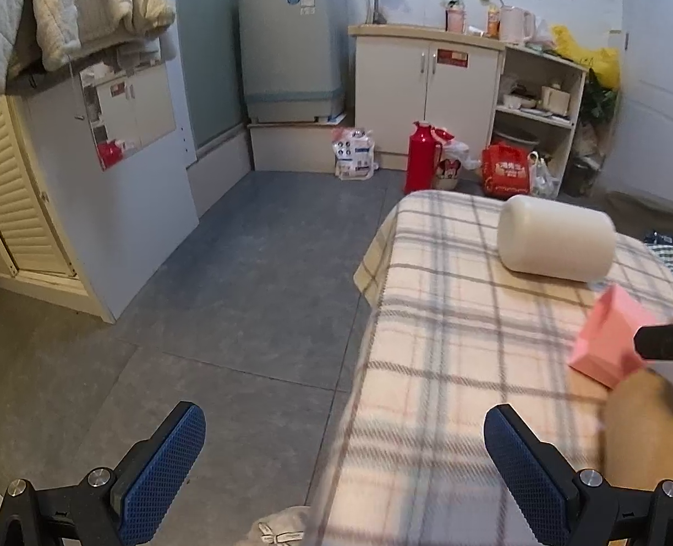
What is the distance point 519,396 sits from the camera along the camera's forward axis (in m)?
0.184

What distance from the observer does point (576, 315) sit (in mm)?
238

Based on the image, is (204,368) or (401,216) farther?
(204,368)

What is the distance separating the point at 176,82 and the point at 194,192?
0.504 m

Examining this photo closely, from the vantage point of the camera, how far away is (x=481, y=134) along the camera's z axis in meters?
1.526

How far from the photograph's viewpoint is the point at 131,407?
70.2 cm

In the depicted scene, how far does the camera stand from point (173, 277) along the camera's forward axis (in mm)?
1112

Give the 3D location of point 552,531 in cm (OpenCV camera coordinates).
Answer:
(5.1, 5.9, 4.9)

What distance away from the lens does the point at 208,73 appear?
1299 millimetres

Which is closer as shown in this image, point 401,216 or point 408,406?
point 408,406

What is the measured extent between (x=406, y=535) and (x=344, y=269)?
3.302 ft

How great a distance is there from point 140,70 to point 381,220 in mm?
1101

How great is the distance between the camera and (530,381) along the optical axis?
192 mm

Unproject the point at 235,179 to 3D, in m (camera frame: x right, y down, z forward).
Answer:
(-0.535, -0.507, 1.712)

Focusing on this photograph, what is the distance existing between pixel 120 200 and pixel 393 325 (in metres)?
1.042

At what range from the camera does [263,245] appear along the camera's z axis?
48.95 inches

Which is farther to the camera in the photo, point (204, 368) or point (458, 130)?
point (458, 130)

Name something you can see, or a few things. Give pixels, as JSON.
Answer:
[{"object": "tan cup", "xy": [658, 450]}]
